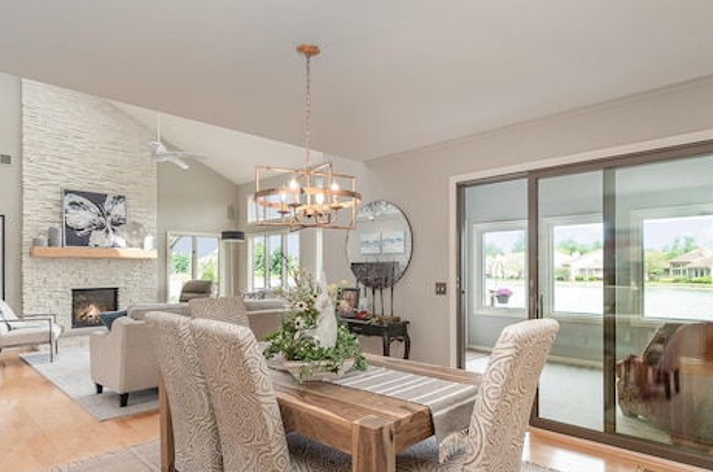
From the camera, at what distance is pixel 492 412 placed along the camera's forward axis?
1467 mm

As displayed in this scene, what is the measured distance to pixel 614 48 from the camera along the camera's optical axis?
2.49 meters

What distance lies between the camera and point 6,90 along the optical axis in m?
7.34

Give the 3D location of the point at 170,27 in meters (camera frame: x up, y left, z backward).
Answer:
(1.01, 0.90, -2.28)

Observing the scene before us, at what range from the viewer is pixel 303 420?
174 cm

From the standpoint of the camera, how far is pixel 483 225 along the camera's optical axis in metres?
7.06

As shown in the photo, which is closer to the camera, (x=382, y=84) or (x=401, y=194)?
(x=382, y=84)

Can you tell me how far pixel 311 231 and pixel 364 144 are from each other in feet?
9.12

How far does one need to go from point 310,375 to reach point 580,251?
2402mm

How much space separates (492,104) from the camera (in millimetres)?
3329

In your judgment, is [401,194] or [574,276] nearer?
[574,276]

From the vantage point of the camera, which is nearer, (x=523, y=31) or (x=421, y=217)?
(x=523, y=31)

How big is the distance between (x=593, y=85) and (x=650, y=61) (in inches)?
15.0

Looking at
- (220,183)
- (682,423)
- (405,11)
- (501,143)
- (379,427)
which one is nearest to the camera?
(379,427)

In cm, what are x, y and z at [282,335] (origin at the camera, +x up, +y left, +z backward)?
(-51, 38, -226)

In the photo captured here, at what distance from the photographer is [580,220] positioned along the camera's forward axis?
342 cm

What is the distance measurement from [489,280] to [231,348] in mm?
6016

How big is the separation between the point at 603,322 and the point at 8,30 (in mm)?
4028

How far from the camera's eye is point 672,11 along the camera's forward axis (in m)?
2.13

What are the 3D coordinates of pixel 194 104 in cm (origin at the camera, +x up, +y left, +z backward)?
(93, 117, -331)

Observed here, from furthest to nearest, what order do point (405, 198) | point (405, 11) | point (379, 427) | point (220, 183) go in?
point (220, 183)
point (405, 198)
point (405, 11)
point (379, 427)

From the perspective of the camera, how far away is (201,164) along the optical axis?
9.86 metres

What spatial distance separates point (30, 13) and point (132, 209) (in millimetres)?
7055
